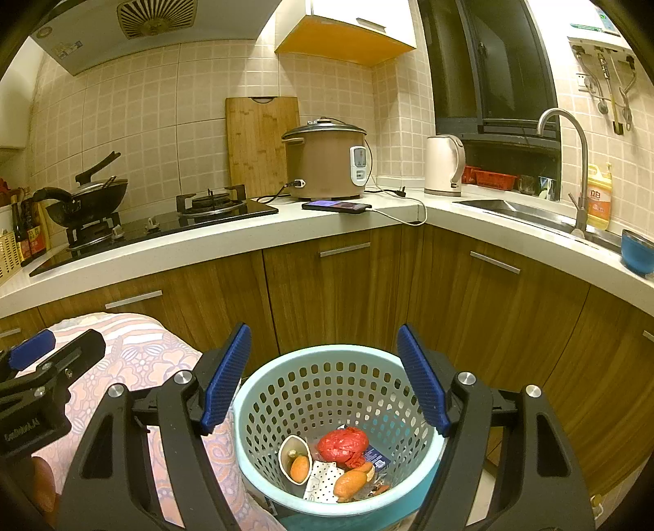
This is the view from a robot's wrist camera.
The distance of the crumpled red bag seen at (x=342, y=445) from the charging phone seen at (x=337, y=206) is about 48.5 cm.
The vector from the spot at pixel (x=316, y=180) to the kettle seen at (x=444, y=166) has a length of 50.4 cm.
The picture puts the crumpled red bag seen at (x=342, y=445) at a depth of 34.6 cm.
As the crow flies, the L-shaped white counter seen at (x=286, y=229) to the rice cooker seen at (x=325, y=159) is 29.1 cm.
